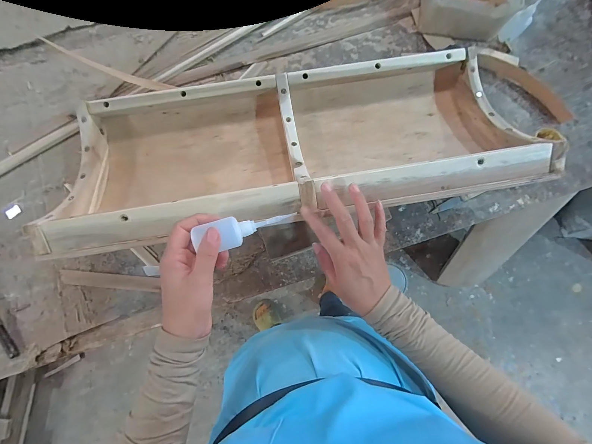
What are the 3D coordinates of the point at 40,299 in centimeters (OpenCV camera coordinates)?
(-43.9, 13.4, 45.9)

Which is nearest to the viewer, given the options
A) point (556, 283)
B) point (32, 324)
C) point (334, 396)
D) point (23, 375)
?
point (334, 396)

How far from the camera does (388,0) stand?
1.872ft

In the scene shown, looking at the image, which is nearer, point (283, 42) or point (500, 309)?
point (283, 42)

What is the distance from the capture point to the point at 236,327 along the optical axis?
1.24 meters

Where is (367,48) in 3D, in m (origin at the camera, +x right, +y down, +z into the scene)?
(0.148, -0.361, 0.557)

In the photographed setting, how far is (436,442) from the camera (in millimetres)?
187

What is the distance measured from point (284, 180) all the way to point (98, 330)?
15.96 inches

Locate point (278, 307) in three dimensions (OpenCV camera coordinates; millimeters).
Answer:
(-84, 401, 1252)

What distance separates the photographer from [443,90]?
0.53 metres

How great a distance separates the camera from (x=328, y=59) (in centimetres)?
55.4

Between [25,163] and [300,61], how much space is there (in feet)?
1.84

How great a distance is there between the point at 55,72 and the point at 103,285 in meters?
0.45

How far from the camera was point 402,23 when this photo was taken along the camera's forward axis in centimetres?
56.6

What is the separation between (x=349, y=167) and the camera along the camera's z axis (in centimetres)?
46.2

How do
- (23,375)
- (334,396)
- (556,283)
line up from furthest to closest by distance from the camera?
(556,283)
(23,375)
(334,396)

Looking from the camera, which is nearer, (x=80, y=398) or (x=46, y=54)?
(x=46, y=54)

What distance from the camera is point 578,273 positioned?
4.237 ft

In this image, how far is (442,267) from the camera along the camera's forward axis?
1.28 m

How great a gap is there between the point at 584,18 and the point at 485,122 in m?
0.39

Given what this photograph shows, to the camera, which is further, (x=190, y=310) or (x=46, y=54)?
(x=46, y=54)

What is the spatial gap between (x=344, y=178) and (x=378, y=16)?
17.92 inches

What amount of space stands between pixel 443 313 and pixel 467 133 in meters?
1.05
